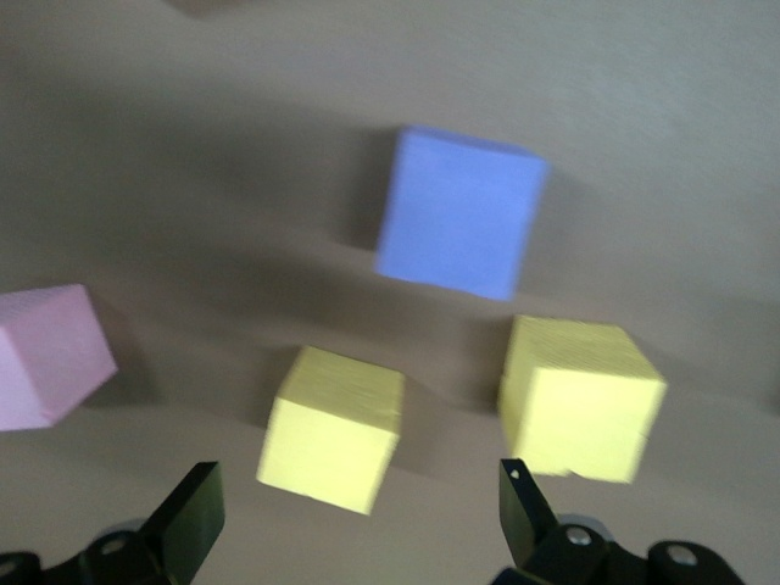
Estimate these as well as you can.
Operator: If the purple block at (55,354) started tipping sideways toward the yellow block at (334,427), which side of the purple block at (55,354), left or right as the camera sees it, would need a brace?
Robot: right
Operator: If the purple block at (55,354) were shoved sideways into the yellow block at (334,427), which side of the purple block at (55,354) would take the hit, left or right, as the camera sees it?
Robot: right
